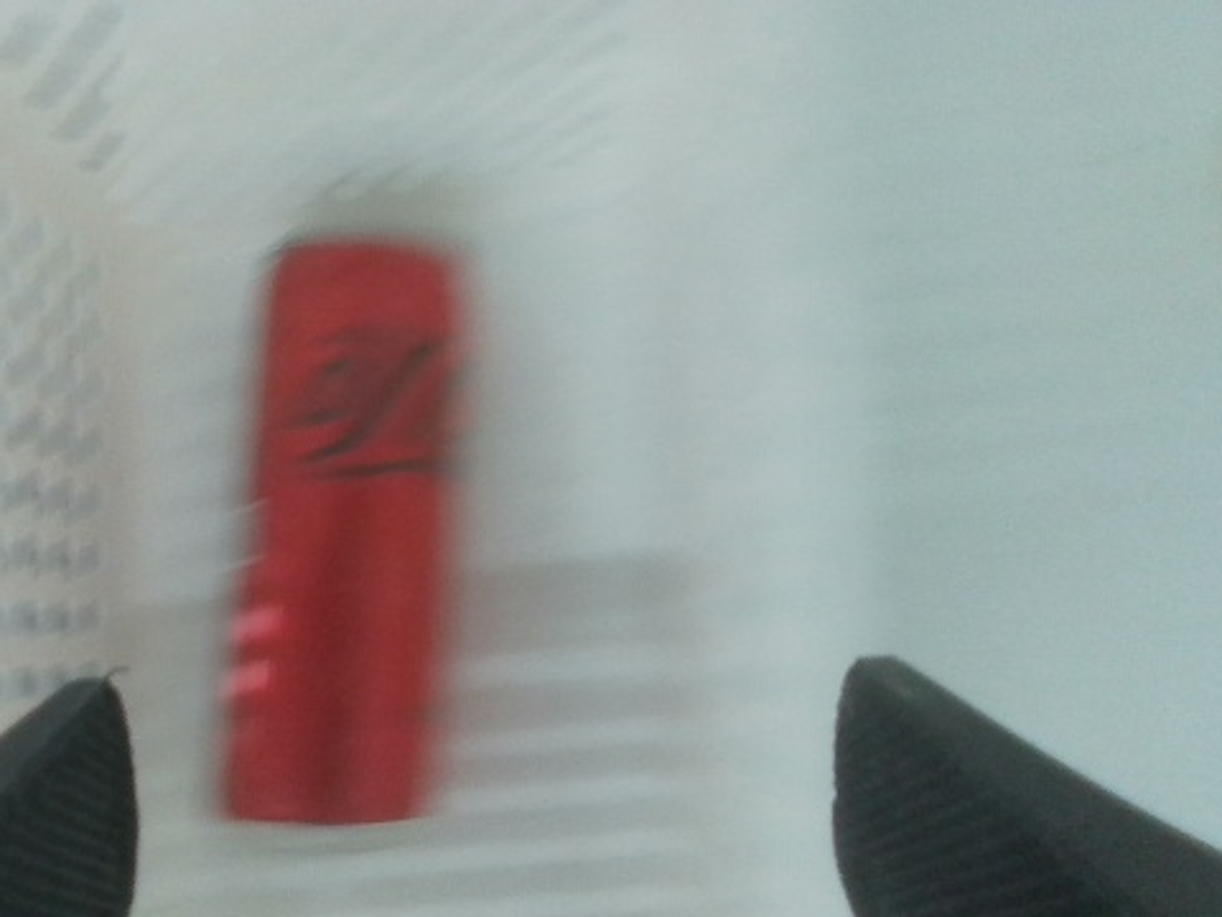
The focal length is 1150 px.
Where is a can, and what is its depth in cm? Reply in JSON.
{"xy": [352, 520], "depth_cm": 24.5}
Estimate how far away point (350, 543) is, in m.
0.245
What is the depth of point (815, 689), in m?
0.300
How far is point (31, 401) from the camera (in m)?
0.271
